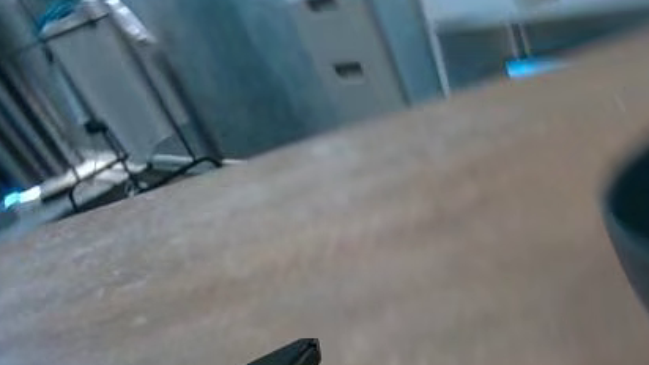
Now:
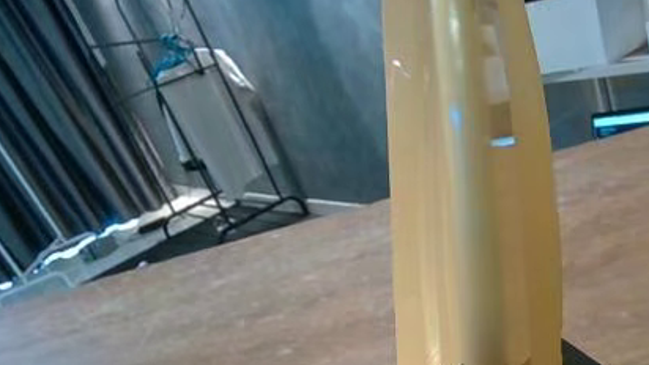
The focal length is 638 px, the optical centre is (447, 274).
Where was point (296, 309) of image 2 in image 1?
[159, 275]
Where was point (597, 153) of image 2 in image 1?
[482, 98]
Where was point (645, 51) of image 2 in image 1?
out of view
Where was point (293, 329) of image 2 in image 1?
[152, 297]
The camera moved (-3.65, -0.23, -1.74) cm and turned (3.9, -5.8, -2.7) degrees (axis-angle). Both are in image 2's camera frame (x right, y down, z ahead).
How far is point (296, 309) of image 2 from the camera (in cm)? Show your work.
Same point in image 1: (159, 275)
Lens distortion: small
Corrected for the turn = (159, 275) rotated by (-3.9, 5.8, 2.7) degrees = (232, 306)
Disparity in x = 232 - 296 = -64 px
Pixels from centre = 232 - 447 = -215 px
Depth = (focal length × move right - pixels from centre × move ahead) / disparity = (638 × (-3.65) - (-215) × (-1.74)) / (-64) = (-2328.7 - 374.1) / (-64) = -2702.8 / (-64) = 42.2 cm
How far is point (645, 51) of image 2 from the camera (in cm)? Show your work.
Same point in image 1: out of view, so can't triangulate
Depth by eye ≈ 122.7 cm
